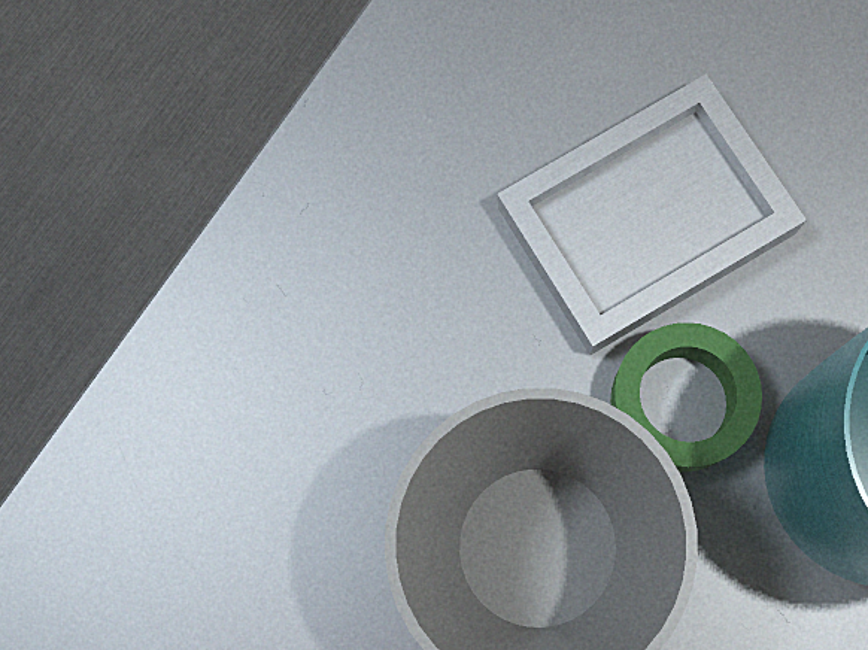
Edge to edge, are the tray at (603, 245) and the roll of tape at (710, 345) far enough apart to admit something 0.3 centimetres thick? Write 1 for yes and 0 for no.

1

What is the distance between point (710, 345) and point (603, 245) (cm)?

5.3 centimetres.

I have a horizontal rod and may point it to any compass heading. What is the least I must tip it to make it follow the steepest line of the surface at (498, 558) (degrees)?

0 deg.

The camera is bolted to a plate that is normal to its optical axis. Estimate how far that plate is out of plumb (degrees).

76 deg.

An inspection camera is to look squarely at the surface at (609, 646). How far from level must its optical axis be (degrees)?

10 deg.

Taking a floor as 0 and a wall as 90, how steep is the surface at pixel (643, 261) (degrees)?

0 deg.

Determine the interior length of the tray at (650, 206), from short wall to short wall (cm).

7.0 centimetres.

